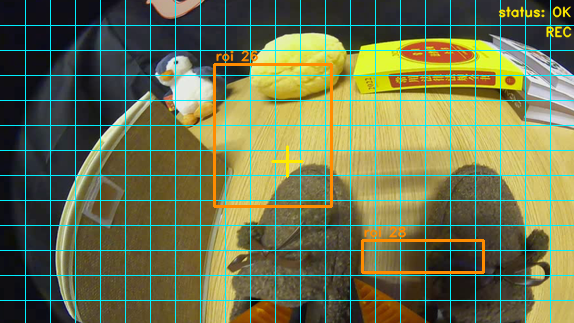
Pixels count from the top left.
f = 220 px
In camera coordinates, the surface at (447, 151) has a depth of 19.3cm.
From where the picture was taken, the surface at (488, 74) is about 18.2cm away.
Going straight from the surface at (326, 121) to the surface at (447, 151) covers 16.7cm.
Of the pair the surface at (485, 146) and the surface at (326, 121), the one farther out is the surface at (326, 121).
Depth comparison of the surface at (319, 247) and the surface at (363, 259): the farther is the surface at (363, 259).
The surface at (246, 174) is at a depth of 30.2cm.
